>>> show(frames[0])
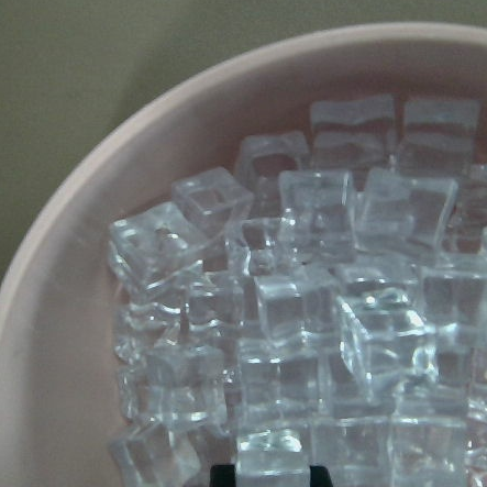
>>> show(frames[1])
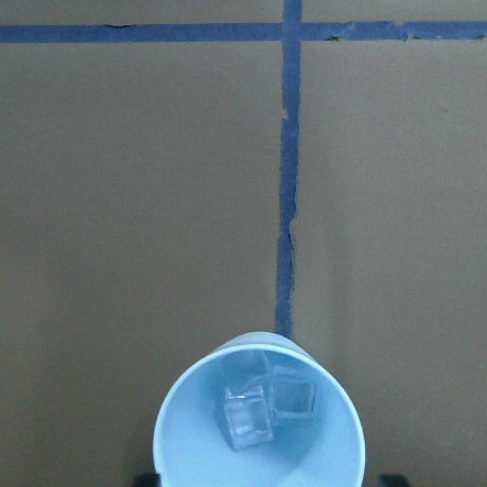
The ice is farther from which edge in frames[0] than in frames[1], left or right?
Left.

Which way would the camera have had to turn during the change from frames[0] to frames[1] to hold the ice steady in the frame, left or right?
Left.

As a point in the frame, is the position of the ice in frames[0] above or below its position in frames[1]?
Above.

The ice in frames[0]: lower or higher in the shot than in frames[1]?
Higher.

